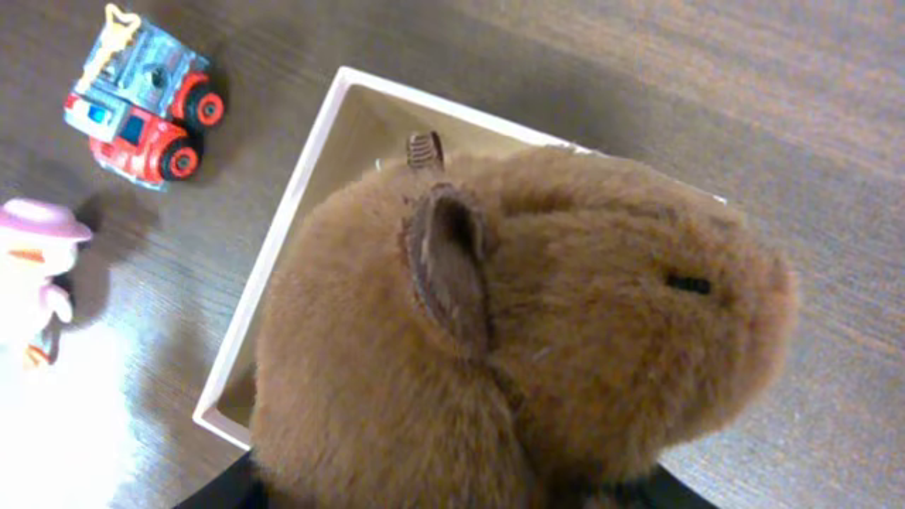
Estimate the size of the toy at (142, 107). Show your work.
Real size ~ 9.9 cm
Endpoints: (113, 170), (175, 38)
Apparent size = sqrt((175 - 113)**2 + (170 - 38)**2) = 146 px
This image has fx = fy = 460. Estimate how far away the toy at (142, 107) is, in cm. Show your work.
Distance = focal length * real size / apparent size = 460 * 9.9 / 146 = 31.2 cm
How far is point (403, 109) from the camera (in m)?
0.23
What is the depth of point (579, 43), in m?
0.31
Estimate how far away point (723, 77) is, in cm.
29.5
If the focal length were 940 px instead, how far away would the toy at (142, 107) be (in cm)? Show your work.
Distance = focal length * real size / apparent size = 940 * 9.9 / 146 = 63.7 cm
